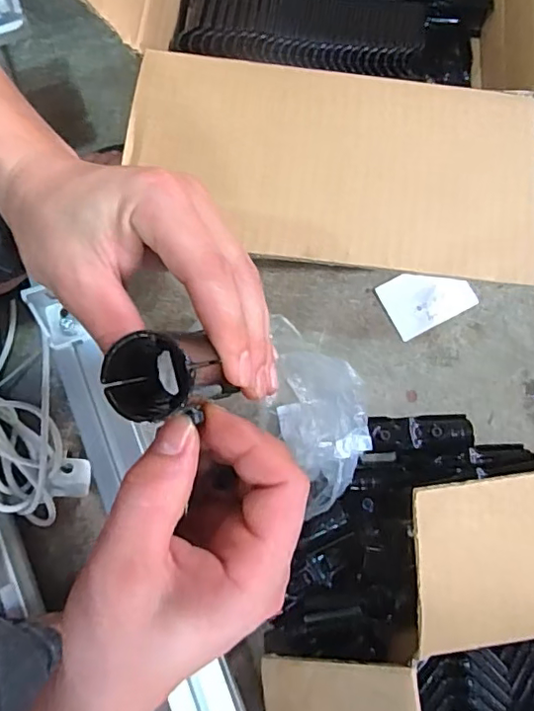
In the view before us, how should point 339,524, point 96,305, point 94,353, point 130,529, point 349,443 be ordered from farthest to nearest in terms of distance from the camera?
1. point 339,524
2. point 94,353
3. point 349,443
4. point 96,305
5. point 130,529

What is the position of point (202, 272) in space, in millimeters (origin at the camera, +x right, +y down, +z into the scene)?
(-25, -33, 208)

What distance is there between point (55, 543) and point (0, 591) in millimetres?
64

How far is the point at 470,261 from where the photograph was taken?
325mm

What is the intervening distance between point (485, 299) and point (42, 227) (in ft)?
1.672

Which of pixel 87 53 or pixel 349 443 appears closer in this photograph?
pixel 349 443

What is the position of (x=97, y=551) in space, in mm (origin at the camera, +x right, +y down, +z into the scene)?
(-59, 67, 198)

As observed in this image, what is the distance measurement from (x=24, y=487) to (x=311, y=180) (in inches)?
16.23

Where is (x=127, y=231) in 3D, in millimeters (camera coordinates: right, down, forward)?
(-57, -52, 222)

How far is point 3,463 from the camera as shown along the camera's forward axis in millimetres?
543

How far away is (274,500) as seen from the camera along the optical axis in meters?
0.207

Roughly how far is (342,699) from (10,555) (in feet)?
1.029

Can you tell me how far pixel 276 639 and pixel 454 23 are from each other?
591 mm

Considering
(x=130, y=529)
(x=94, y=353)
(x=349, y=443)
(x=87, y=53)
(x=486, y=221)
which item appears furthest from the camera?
(x=87, y=53)

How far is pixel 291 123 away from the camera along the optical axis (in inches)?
13.37

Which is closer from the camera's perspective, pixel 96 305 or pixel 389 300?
pixel 96 305

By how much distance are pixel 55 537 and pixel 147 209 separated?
441 mm

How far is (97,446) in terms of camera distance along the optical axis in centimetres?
43.8

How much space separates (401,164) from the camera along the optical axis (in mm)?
336

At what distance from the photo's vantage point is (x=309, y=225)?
32.8 cm

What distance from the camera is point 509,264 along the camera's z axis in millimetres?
323

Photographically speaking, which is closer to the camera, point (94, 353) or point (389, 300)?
point (94, 353)

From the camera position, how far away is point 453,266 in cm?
32.5
